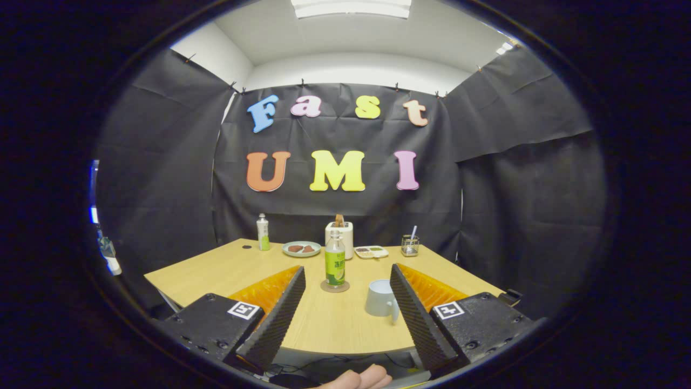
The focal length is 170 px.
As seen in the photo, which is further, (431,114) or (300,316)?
(431,114)

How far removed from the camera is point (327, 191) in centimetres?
103.5

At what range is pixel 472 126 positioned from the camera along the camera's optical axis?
0.88 metres

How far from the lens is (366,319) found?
30.1 cm

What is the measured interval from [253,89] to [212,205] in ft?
3.68

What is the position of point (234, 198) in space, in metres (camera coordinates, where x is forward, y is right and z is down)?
(0.948, -0.752, 0.004)

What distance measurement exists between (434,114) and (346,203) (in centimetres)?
107.2

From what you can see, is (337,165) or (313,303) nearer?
(313,303)

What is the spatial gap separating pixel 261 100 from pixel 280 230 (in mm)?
1143

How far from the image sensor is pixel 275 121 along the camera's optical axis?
1.03m

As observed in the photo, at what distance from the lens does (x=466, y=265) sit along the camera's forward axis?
36.57 inches

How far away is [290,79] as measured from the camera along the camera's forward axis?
1071 mm

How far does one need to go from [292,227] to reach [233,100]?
1294 mm

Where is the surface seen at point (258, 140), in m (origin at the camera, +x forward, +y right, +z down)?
(1.017, -0.632, -0.457)

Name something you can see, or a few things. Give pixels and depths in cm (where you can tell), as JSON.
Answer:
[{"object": "plate", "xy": [302, 248], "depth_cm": 82.1}, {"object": "cup", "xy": [380, 297], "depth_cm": 31.1}, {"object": "bottle", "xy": [335, 264], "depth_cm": 47.5}, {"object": "round coaster", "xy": [334, 286], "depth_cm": 46.4}, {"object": "wire holder", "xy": [410, 245]}, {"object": "desk", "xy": [216, 265], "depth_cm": 45.7}]

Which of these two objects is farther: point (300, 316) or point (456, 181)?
point (456, 181)

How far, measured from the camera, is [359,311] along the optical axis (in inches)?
13.22

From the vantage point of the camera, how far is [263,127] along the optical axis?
1.02 meters
